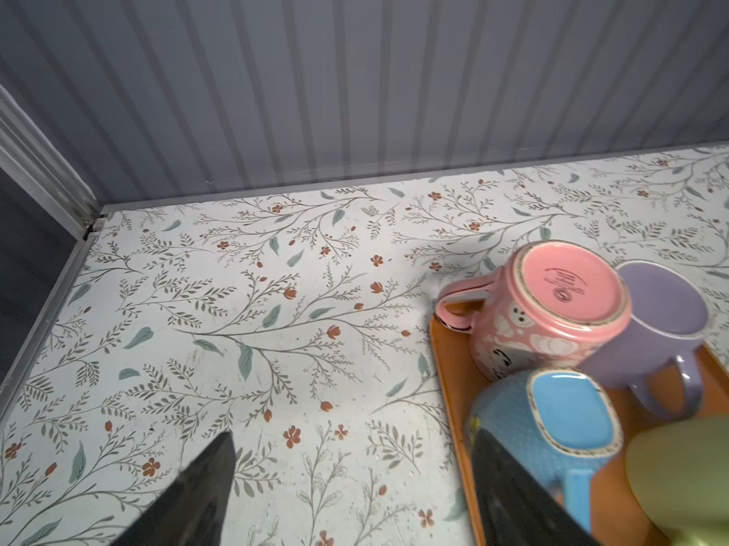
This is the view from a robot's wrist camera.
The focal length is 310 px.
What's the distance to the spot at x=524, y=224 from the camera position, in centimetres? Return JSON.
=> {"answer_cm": 43.2}
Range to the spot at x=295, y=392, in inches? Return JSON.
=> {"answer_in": 12.0}
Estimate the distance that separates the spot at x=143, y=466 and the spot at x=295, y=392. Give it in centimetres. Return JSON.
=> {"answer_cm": 14.5}
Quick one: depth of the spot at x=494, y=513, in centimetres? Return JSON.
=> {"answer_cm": 8.3}
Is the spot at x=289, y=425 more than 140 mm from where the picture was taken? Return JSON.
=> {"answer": true}
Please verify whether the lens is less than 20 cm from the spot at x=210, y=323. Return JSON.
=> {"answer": false}
